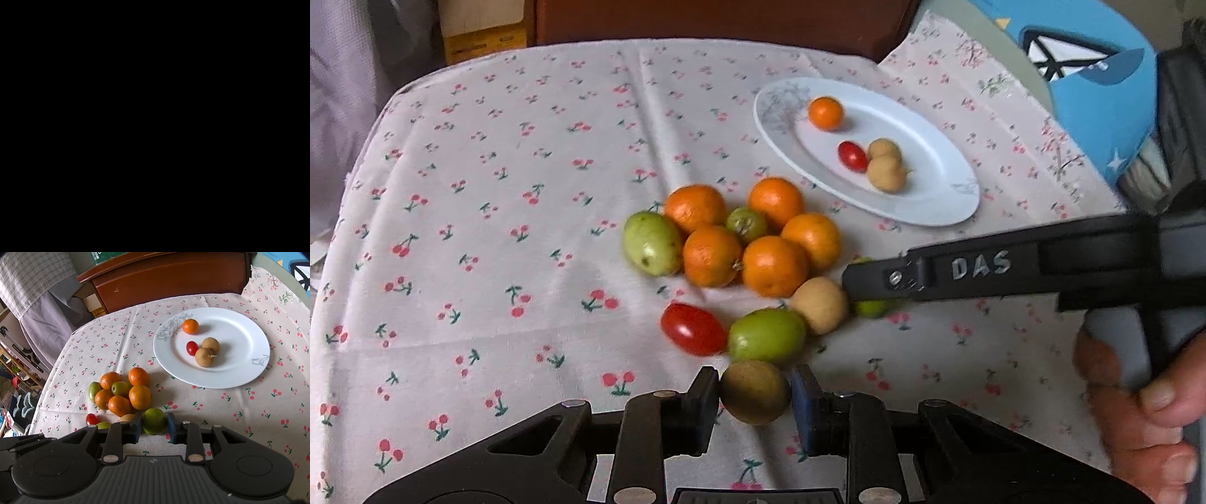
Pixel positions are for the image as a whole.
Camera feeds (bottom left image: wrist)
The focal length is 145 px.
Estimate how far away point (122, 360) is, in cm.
26.6
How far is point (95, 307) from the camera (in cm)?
51.9
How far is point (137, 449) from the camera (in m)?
0.166
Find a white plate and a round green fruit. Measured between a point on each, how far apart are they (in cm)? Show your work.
White plate: at (242, 376), depth ≈ 16.8 cm
Round green fruit: at (154, 423), depth ≈ 13.3 cm
Difference in the image plane ≈ 12.8 cm
Depth difference = 16.8 − 13.3 = 3.5 cm
Straight-line distance = √(difference in the image plane² + depth difference²) = √(12.8² + 3.5²) = 13.3 cm
